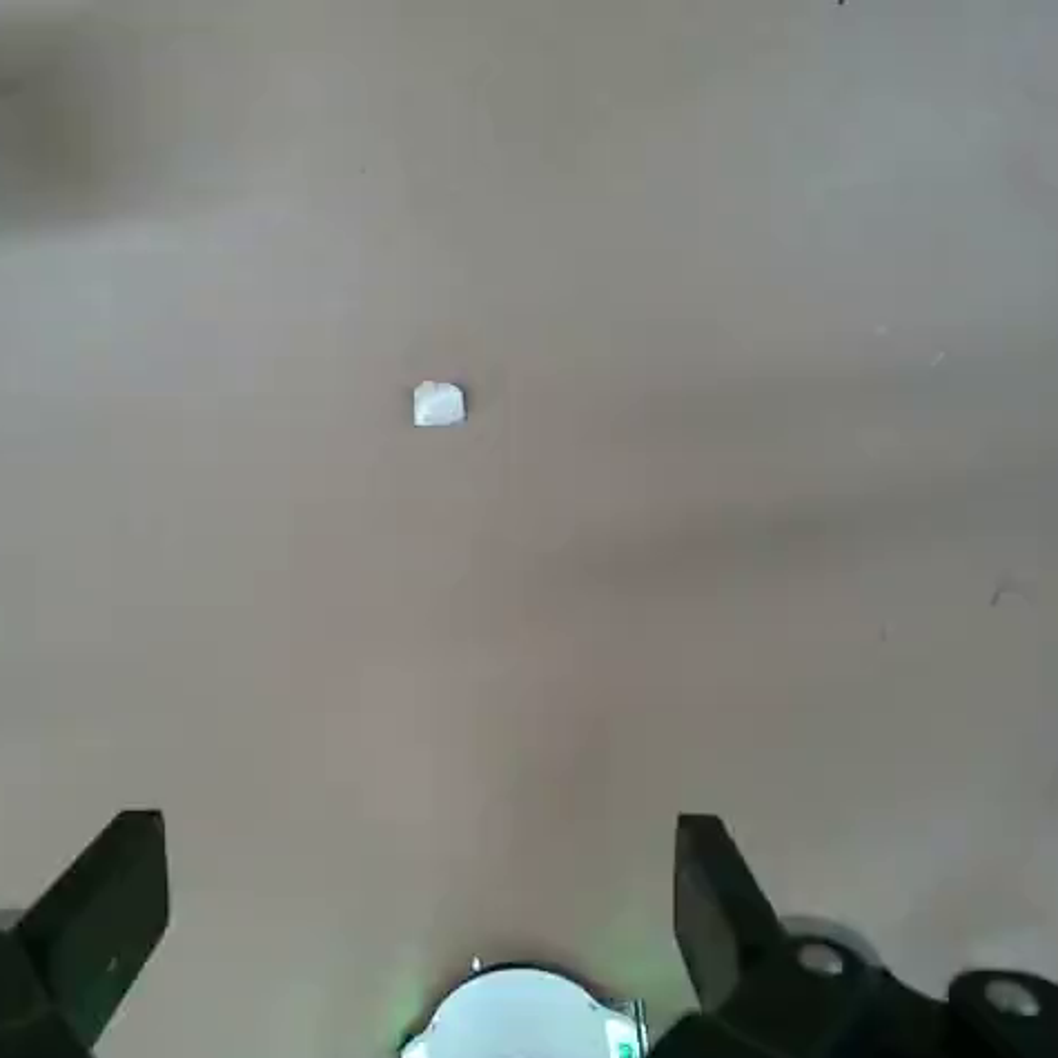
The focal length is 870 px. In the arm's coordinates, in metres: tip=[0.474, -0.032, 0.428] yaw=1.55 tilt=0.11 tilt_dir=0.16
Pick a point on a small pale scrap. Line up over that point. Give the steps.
Small pale scrap: pixel (439, 406)
Spot straight below the gripper: (457, 474)
Offset right in the image ≈ -0.011 m
Offset up in the image ≈ 0.046 m
Image right, in the arm's axes = (cos(yaw), sin(yaw)) = (cos(1.55), sin(1.55)) = (0.021, 1.000)
Image up, in the arm's axes = (-sin(yaw), cos(yaw)) = (-1.000, 0.021)
Move = offset right · image right + offset up · image up = -0.011 · (0.021, 1.000) + 0.046 · (-1.000, 0.021) = (-0.046, -0.010) m
New position = tip + move = (0.474, -0.032) + (-0.046, -0.010) = (0.428, -0.042) m
Distance to move = √((-0.046)² + (-0.010)²) = 0.047 m
Lined up already (within 0.02 m)? 0.047 ≥ 0.02, so no
